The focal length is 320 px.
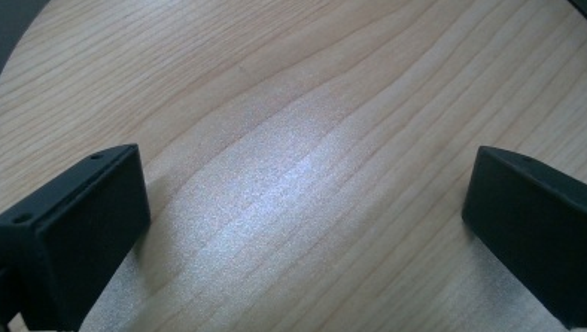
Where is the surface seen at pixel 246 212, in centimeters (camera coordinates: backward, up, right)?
(-9.5, -1.4, -1.4)

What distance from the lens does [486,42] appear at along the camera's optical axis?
12.5cm

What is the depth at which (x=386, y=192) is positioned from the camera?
0.326 ft

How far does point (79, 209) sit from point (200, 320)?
0.142 ft

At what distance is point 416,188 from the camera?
3.95 inches

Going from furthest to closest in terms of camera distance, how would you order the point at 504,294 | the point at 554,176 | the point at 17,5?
the point at 17,5
the point at 504,294
the point at 554,176

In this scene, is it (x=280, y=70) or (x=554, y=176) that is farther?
(x=280, y=70)

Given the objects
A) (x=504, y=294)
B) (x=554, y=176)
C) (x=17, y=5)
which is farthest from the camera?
(x=17, y=5)

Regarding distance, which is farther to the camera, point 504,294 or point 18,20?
point 18,20

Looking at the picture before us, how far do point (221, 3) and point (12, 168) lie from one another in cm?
9.2

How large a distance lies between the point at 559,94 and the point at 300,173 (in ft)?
0.323

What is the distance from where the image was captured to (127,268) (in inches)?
3.44

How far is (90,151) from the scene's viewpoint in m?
0.100

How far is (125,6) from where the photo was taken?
0.407ft

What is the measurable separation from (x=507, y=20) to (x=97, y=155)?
6.03 inches

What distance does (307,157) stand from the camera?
103mm

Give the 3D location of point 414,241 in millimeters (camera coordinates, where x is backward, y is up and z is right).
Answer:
(-94, -22, 35)

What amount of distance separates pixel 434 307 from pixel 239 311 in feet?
0.172

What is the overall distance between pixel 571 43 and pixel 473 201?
0.298 feet

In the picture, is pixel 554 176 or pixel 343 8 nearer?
pixel 554 176

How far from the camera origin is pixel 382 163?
103mm

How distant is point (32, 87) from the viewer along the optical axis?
4.26 inches

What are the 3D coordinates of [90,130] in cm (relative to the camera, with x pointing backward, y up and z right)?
(-10.3, 1.2, -6.6)
